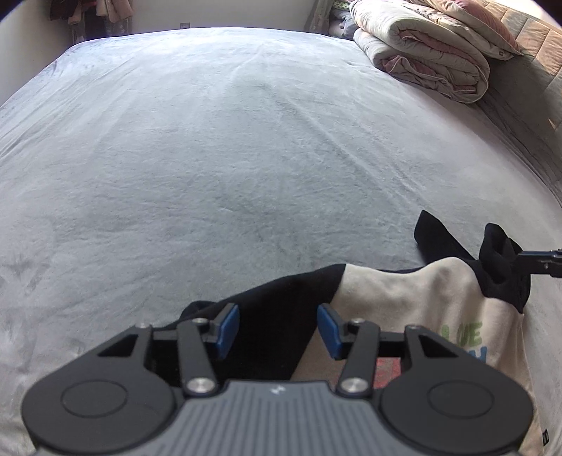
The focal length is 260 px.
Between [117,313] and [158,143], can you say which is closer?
[117,313]

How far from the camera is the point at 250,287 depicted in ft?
0.766

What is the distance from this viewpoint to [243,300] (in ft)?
0.558

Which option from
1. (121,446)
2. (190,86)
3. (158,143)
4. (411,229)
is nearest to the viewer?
(121,446)

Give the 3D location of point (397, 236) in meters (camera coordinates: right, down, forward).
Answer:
(0.145, -0.014, 0.293)

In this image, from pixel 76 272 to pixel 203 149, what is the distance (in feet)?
0.739

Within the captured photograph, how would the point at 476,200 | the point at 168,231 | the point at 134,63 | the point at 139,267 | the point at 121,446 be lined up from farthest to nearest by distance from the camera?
the point at 134,63 → the point at 476,200 → the point at 168,231 → the point at 139,267 → the point at 121,446

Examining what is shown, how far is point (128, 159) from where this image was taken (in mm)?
308

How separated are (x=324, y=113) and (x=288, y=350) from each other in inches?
16.60

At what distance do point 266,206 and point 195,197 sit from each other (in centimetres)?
8.0

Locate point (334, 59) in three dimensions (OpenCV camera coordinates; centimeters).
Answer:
(19.7, -63.6, 70.3)

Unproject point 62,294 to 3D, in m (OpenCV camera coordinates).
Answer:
(-0.213, 0.046, 0.195)

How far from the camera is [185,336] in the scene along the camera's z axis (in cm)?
8.6

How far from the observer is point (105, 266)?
0.221 metres

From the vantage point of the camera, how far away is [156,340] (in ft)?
0.283

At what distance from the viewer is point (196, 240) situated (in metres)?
0.253

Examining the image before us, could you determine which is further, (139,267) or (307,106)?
(307,106)

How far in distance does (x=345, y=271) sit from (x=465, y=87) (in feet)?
3.496

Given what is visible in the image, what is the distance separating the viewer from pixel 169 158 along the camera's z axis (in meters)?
0.316

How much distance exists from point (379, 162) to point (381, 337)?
34.7cm

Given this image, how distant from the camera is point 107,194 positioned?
0.270 m

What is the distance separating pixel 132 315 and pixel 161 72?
60.9 cm

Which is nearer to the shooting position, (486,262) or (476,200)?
(486,262)
